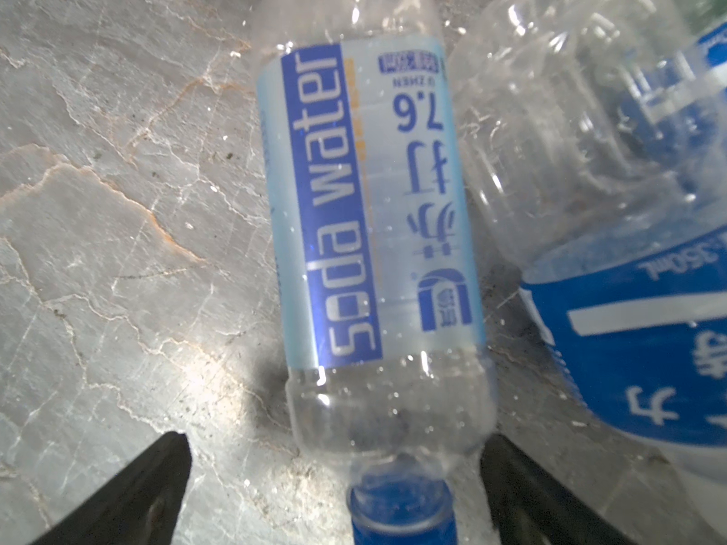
**Question:** Quick one: the surface at (402, 313) or the surface at (689, 502), which is farther out from the camera?
**Answer:** That's the surface at (689, 502).

**Question:** Which of the surface at (619, 318) or the surface at (123, 176) is the shorter distance from the camera?
**Answer:** The surface at (619, 318) sits closer.

**Question:** Tell me the distance between the camera and the surface at (427, 239). Round it.
**Answer:** Looks like 8 cm.

**Question:** Of the surface at (156, 446) and the surface at (132, 185), which is a longer way from the camera?
**Answer:** I'd go with the surface at (132, 185).

**Question:** What is the distance between the surface at (132, 185) and the surface at (427, 239), measured point to point? Round it.
**Answer:** Approximately 13 cm.

